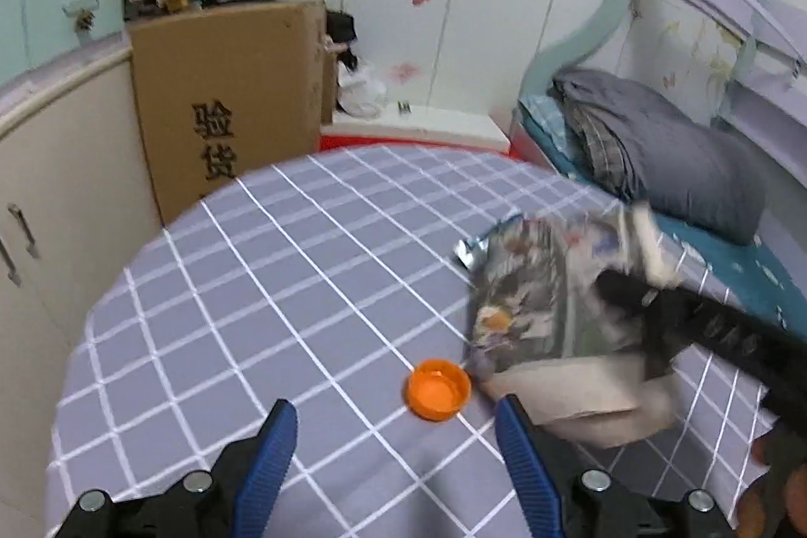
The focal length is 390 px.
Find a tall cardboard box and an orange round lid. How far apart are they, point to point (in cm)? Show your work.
Tall cardboard box: at (226, 81), depth ≈ 71.2 cm
Orange round lid: at (438, 389), depth ≈ 18.8 cm
Offset across the image ≈ 68.2 cm
Depth offset = 71.2 − 18.8 = 52.4 cm
Total distance = √(offset across the image² + depth offset²) = √(68.2² + 52.4²) = 86.0 cm
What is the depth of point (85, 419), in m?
0.15
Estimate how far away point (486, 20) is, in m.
1.17
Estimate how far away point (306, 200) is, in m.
0.30
